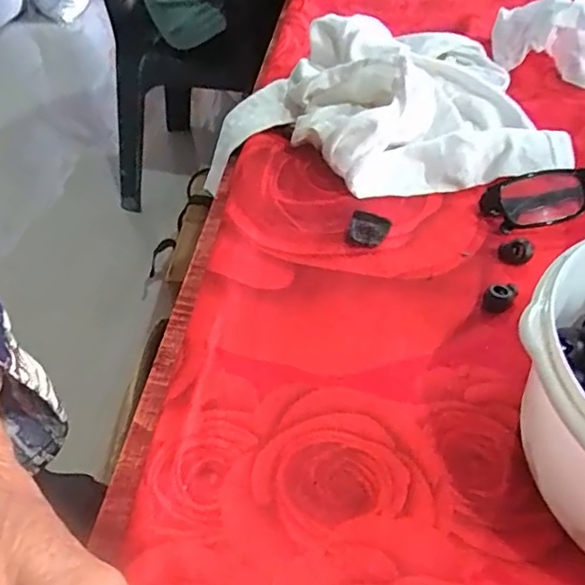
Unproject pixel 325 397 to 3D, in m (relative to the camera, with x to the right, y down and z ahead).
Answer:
(0.016, 0.050, 0.279)

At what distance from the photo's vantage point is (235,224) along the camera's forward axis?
369mm

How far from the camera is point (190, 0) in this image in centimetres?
88.3

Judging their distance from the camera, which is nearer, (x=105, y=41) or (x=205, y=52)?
(x=205, y=52)

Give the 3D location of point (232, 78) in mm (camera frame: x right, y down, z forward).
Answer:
(-94, -339, 929)

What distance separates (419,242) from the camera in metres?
0.363

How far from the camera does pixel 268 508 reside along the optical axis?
0.786 feet

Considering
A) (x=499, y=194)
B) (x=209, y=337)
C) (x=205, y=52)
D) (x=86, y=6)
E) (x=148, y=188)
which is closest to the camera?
(x=209, y=337)

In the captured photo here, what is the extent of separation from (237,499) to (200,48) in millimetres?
856

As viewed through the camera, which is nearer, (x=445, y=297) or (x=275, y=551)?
(x=275, y=551)

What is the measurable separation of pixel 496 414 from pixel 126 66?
94.6 centimetres

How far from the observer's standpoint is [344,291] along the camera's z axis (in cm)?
33.1

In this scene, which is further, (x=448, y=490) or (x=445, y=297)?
(x=445, y=297)

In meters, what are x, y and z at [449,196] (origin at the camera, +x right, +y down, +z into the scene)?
(0.107, -0.066, 0.396)

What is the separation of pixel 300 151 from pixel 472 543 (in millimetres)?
297

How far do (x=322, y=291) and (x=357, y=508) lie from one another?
0.423ft

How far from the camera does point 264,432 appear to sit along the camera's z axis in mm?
267

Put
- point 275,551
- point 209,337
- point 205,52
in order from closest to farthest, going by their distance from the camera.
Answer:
point 275,551
point 209,337
point 205,52

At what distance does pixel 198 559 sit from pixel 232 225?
206mm

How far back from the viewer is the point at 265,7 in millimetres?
814

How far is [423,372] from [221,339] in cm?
10.6

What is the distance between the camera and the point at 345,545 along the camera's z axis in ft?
0.748

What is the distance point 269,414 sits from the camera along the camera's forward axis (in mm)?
273
